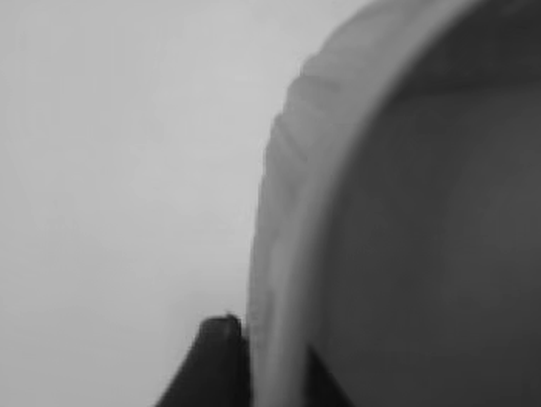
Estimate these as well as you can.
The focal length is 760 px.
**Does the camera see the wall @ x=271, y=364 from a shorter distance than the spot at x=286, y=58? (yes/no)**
yes

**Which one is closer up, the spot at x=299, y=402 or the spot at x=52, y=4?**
the spot at x=299, y=402

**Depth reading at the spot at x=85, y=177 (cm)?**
25.0 centimetres

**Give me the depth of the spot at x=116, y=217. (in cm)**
24.9 centimetres

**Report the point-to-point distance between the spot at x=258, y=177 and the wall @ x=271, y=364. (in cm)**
14.6 centimetres

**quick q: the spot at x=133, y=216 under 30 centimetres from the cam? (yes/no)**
yes

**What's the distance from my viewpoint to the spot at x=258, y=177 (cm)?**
24.4 centimetres

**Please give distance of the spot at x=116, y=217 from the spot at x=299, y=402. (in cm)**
16.7 centimetres

